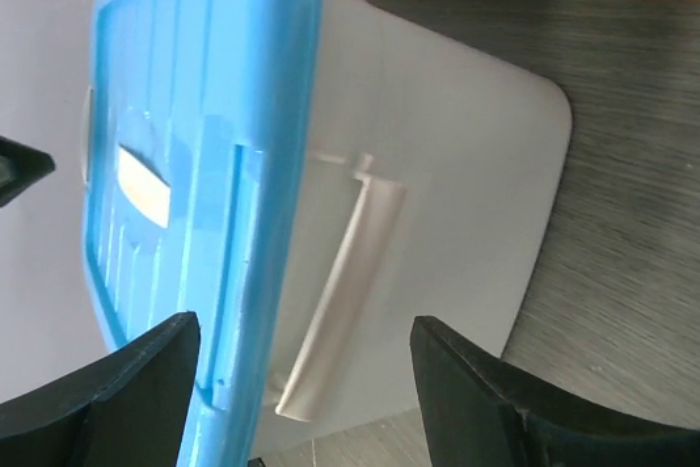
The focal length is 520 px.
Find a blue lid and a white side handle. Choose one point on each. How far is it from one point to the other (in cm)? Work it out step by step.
Blue lid: pixel (206, 28), depth: about 18.6 cm
White side handle: pixel (378, 205), depth: about 18.5 cm
Difference across the image: about 9.0 cm
Depth difference = 18.6 - 18.5 = 0.1 cm
Distance = sqrt(difference across the image^2 + depth difference^2) = sqrt(9.0^2 + 0.1^2) = 9.0 cm
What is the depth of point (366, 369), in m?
0.23
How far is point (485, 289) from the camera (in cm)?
25.4
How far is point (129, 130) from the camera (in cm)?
30.8
